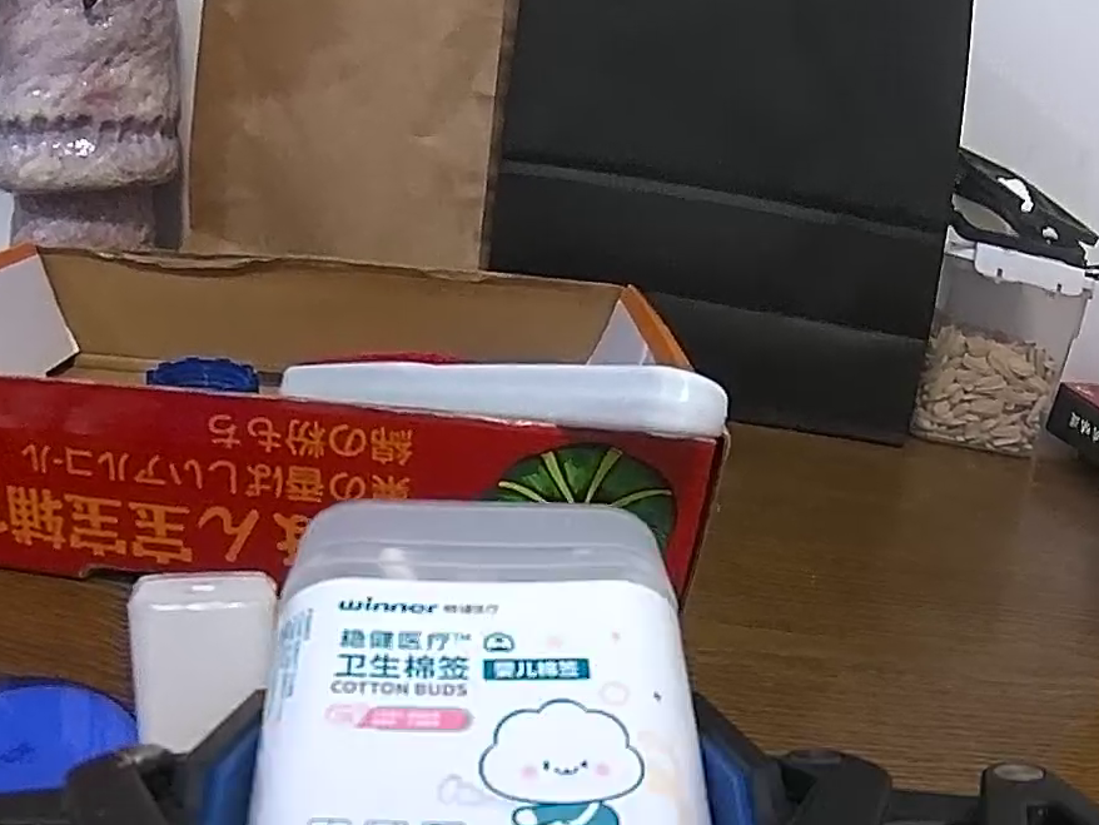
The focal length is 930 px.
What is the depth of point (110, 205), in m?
0.540
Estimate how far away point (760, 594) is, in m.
0.328
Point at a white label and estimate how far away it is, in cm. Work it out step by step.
Location: (466, 748)
Edges: (261, 751), (697, 745)
Size in pixels = sqrt((697 - 261)^2 + (751 - 745)^2) = 436 px
Actual size ≈ 5.3 cm
Depth = focal length * actual size / size in pixels = 930 * 5.3 / 436 = 11.3 cm
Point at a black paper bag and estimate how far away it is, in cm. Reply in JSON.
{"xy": [744, 41], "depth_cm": 44.6}
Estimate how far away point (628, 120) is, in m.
0.470
